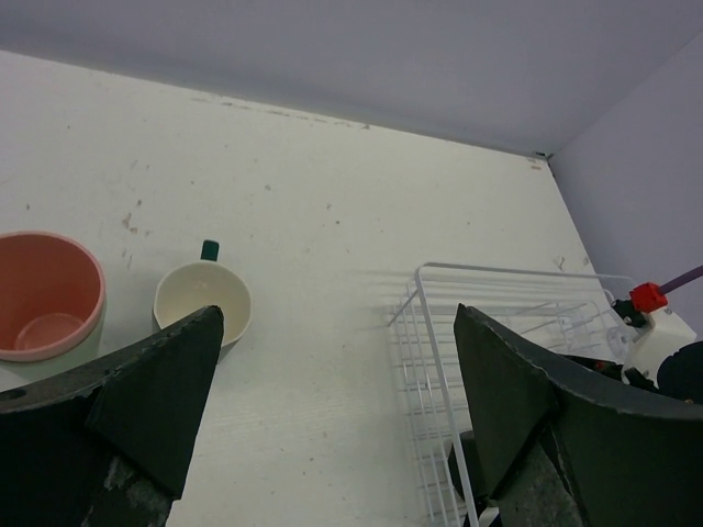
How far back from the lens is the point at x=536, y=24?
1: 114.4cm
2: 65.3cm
2
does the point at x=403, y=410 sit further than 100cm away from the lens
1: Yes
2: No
2
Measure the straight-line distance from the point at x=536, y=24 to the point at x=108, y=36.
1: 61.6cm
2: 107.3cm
1
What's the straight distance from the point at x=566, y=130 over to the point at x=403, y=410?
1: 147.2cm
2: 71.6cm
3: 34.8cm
2
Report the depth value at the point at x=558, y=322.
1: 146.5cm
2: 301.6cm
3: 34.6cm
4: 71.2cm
4
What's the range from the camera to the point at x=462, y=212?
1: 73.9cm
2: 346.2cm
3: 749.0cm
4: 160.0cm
1
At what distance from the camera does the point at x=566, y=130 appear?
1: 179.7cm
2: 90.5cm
2
